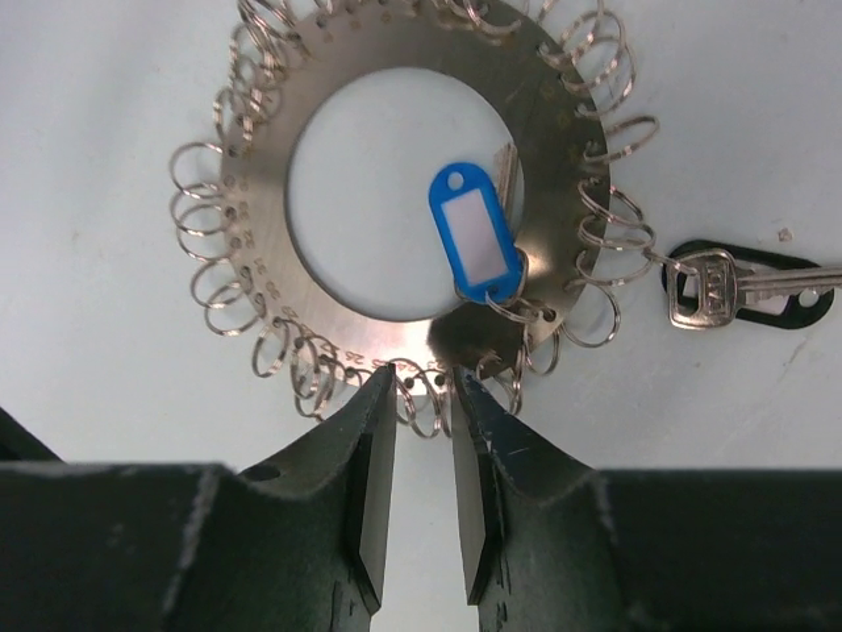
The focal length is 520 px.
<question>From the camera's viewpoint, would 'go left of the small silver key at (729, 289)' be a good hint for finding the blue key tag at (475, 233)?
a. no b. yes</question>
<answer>b. yes</answer>
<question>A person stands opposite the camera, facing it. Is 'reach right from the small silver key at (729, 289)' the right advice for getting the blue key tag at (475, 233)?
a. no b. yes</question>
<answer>b. yes</answer>
